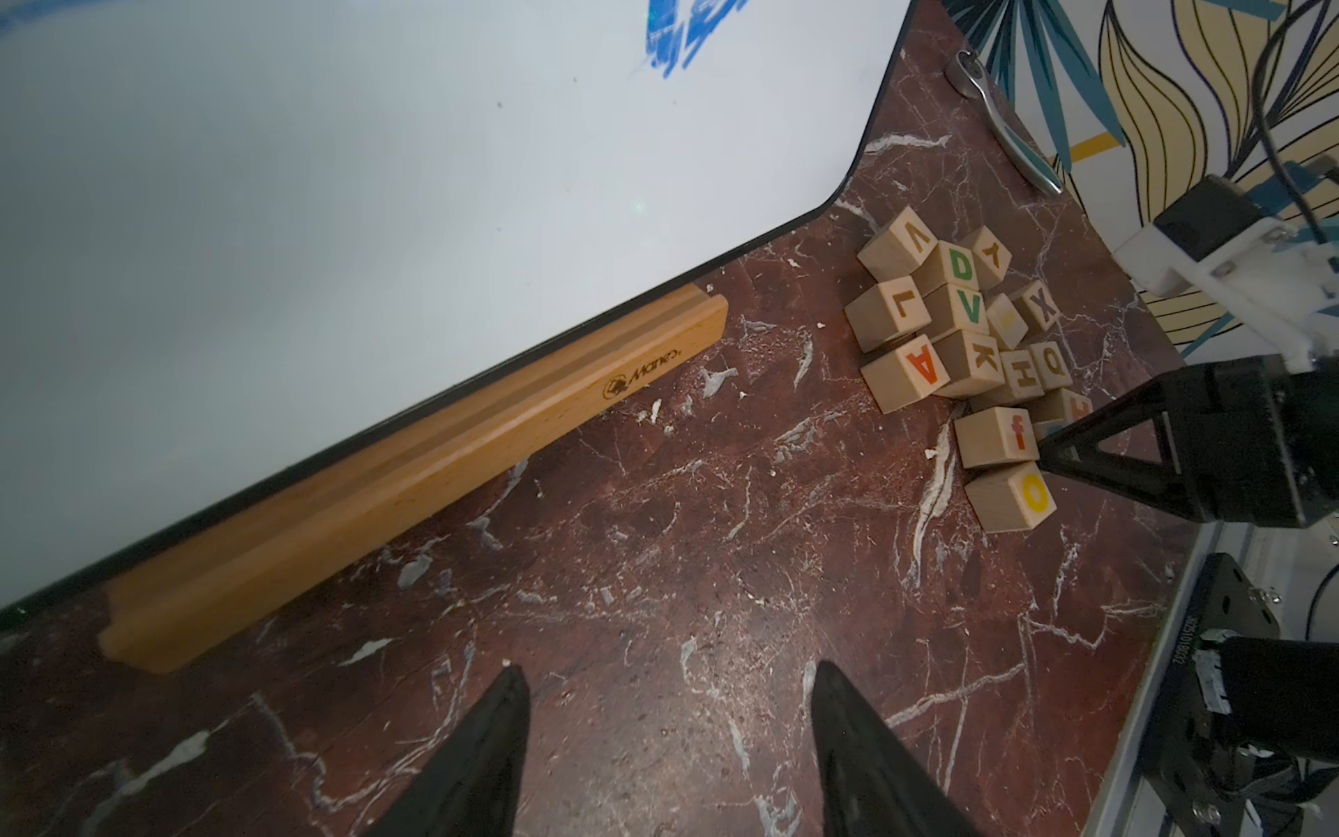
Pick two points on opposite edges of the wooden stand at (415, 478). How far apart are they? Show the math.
True size ~ 2.5 cm
Edge pixels: (391, 436), (435, 512)
Size in the image = sqrt((435 - 391)**2 + (512 - 436)**2) = 88 px
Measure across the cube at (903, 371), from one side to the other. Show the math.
True size ~ 3.0 cm
Edge pixels: (892, 350), (918, 400)
Size in the image = sqrt((918 - 892)**2 + (400 - 350)**2) = 56 px
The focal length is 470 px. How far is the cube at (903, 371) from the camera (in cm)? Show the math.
Depth = focal length * true size / size in the image = 470 * 3.0 / 56 = 25.2 cm
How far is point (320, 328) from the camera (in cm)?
11.0
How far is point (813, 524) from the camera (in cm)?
24.7
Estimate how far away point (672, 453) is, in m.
0.229
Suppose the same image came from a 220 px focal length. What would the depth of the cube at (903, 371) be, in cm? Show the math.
Depth = focal length * true size / size in the image = 220 * 3.0 / 56 = 11.8 cm
